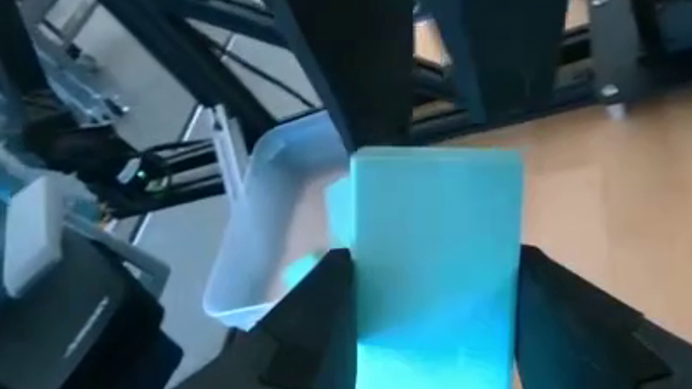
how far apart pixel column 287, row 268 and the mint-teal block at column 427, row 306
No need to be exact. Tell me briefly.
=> I get 387 mm.
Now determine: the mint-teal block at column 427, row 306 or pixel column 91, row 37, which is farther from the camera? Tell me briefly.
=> I'd go with pixel column 91, row 37.
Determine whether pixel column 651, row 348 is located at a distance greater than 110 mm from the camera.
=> no
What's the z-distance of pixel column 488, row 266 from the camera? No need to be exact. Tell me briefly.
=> 99 mm.
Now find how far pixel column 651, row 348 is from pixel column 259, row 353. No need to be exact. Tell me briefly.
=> Roughly 46 mm in a straight line.
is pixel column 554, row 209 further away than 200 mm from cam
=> yes
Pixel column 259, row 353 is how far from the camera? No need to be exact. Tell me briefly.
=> Close to 66 mm.
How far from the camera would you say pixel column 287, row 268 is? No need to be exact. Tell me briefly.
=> Approximately 482 mm.
